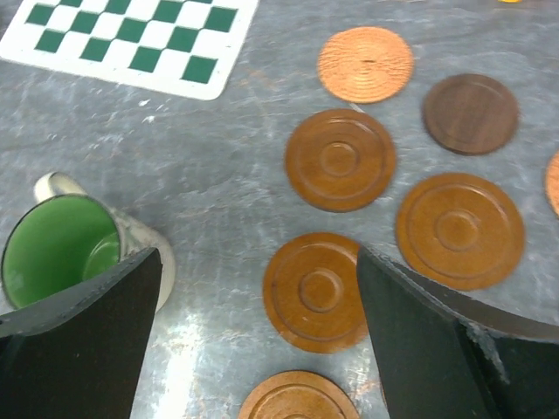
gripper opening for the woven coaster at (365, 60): 101 mm.
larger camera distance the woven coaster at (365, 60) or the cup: The woven coaster.
